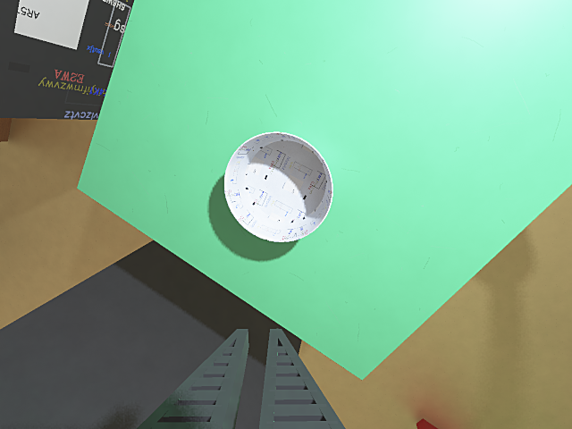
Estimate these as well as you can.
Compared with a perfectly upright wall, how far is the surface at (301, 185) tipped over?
90 deg
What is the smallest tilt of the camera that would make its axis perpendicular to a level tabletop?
21 deg
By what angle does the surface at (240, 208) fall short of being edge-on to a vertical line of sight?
11 deg
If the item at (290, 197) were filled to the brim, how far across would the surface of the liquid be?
0.129 m
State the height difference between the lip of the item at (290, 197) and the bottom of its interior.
0.050 m
